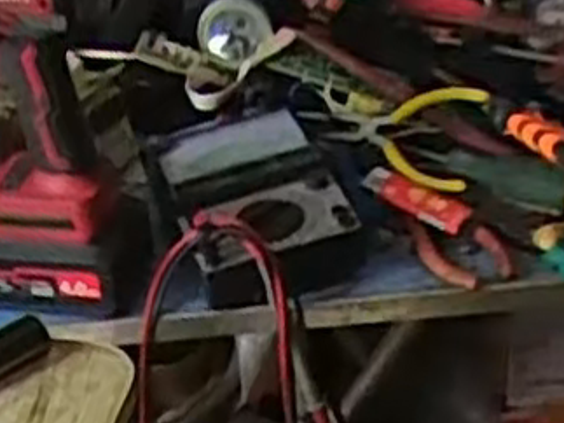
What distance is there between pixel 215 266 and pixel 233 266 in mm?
11

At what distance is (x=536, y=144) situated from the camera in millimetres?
842

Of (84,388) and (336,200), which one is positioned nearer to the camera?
(84,388)

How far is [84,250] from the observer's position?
0.754 m

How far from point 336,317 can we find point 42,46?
0.262m

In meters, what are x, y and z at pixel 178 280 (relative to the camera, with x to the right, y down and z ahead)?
(-0.067, 0.045, 0.758)

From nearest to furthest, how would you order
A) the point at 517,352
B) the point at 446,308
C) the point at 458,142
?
the point at 446,308 → the point at 458,142 → the point at 517,352

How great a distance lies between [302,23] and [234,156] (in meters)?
0.195

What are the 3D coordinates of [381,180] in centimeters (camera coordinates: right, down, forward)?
(7.2, -2.1, 86.5)

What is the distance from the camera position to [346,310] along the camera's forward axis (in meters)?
0.783

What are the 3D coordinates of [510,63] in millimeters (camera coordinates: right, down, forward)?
(190, -122, 1012)

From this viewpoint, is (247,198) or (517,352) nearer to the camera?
(247,198)

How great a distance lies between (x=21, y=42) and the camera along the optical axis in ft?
2.257

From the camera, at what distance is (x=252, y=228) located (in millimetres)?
753

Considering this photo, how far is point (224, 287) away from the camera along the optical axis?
0.756 metres

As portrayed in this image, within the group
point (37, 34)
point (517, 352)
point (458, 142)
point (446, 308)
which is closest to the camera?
point (37, 34)

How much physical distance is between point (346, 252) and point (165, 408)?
39.7cm

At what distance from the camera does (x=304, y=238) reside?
766 millimetres

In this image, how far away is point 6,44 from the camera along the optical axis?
694 millimetres

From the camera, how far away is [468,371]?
105.2 centimetres

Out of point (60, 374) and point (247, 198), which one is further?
point (247, 198)

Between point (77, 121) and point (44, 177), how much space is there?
0.151 ft
